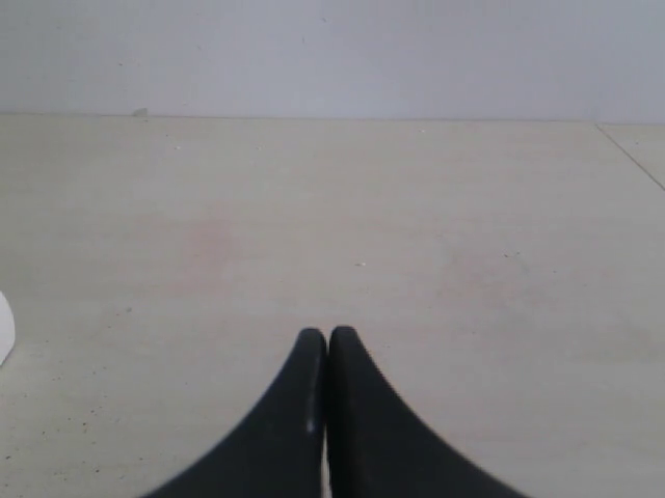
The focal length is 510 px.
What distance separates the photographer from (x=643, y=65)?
638 millimetres

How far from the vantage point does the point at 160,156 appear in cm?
59.0

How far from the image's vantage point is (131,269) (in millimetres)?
414

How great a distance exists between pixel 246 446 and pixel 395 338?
293 millimetres

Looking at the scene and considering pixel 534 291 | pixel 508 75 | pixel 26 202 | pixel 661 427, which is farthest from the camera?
pixel 508 75

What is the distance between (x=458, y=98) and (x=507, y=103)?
6.4cm

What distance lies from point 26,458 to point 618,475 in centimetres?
31.5

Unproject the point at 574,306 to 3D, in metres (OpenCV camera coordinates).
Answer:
(0.181, 0.059, 0.385)

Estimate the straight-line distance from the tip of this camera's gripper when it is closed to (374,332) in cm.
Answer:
24.4

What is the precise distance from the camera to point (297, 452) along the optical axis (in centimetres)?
6.9

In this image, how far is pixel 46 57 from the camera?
62.7cm

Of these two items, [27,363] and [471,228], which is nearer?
[27,363]

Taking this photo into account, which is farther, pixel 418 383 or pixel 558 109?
pixel 558 109

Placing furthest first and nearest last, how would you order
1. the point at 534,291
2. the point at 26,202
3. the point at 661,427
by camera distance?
the point at 26,202 > the point at 534,291 > the point at 661,427

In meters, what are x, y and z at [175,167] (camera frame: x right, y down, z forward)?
(-0.172, -0.066, 0.566)

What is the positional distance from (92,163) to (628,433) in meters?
0.545

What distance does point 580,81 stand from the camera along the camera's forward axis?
2.131 ft

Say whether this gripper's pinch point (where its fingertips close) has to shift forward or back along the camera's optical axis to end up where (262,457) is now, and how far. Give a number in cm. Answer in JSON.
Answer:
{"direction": "back", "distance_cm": 5.3}

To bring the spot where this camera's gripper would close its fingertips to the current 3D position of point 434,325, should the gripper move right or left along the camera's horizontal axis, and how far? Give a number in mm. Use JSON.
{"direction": "right", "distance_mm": 74}

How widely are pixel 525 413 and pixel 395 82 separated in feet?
1.486

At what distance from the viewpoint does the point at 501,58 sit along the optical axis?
24.79 inches

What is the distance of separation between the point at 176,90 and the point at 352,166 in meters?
0.257

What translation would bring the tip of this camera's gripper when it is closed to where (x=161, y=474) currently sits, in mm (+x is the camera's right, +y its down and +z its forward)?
(-88, 97, 149)

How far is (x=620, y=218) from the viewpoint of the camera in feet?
1.619

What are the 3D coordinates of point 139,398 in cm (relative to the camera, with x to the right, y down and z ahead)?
(-11.5, 10.3, 30.9)

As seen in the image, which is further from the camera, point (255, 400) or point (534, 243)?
point (534, 243)

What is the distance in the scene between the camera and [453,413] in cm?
30.4
